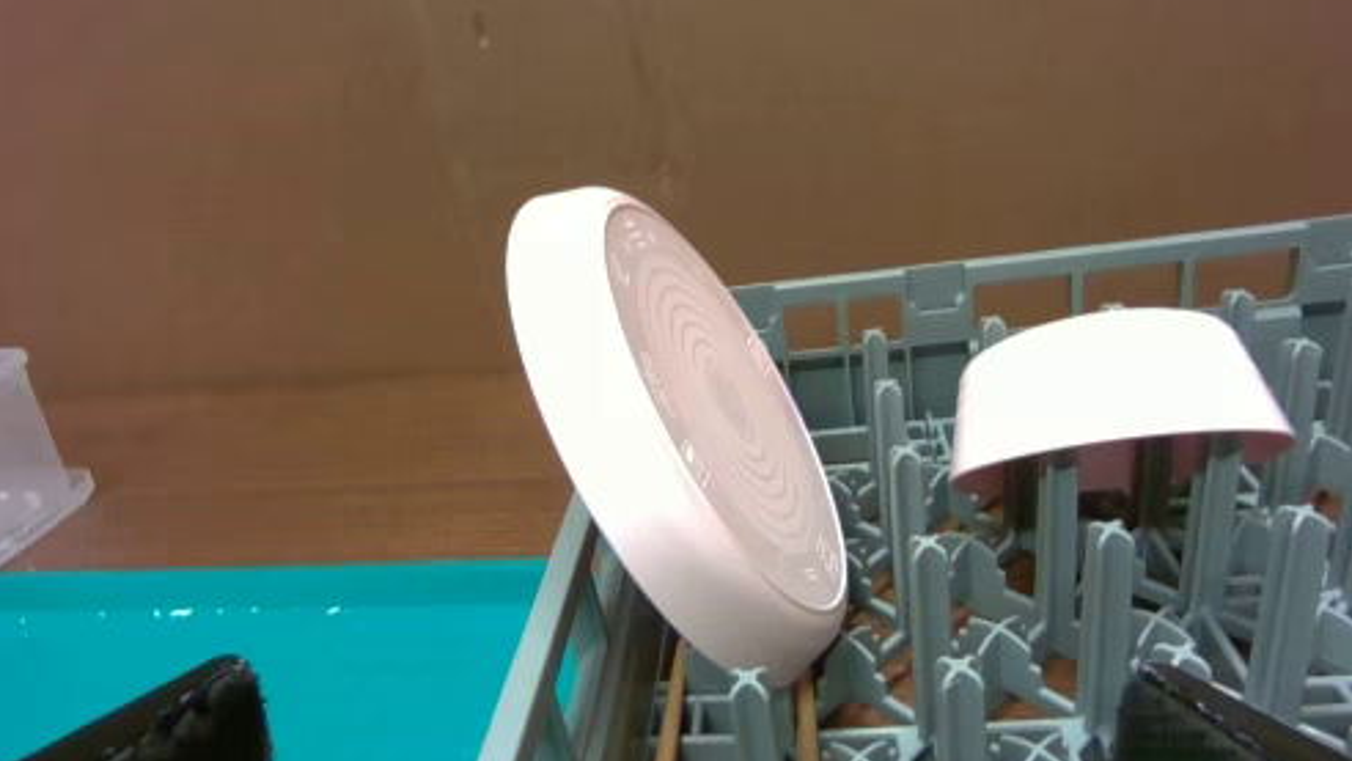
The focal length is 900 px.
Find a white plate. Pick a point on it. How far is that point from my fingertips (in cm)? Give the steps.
Where the fingertips would meet: pixel (685, 707), depth ≈ 9.5 cm
White plate: pixel (680, 438), depth ≈ 24.3 cm
Ahead = object depth - fingertip depth = 24.3 - 9.5 = 14.8 cm
Right of the fingertips ≈ -0.2 cm
Down from the fingertips ≈ -1.9 cm
Straight-line distance = √(ahead² + right² + down²) = √(14.8² + (-0.2)² + (-1.9)²) = 14.9 cm
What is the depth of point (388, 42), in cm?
59.5
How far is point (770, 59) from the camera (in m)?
0.56
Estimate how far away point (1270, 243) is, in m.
0.41
